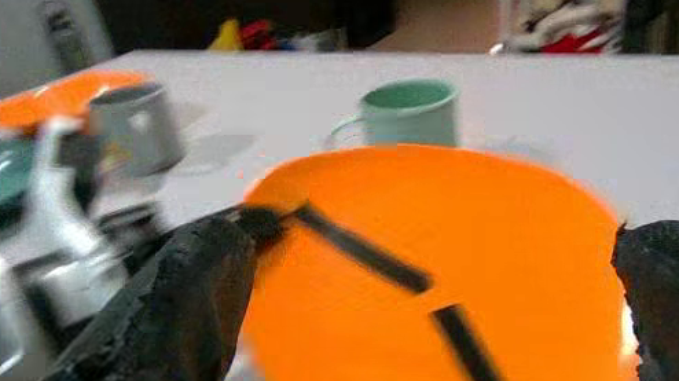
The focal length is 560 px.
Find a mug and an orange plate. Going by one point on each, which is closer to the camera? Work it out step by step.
Mug: at (132, 118), depth ≈ 55.4 cm
Orange plate: at (37, 105), depth ≈ 72.6 cm
Comparison: 55.4 < 72.6
Answer: mug
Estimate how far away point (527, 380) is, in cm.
25.0
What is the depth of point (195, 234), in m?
0.09
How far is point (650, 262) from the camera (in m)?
0.09
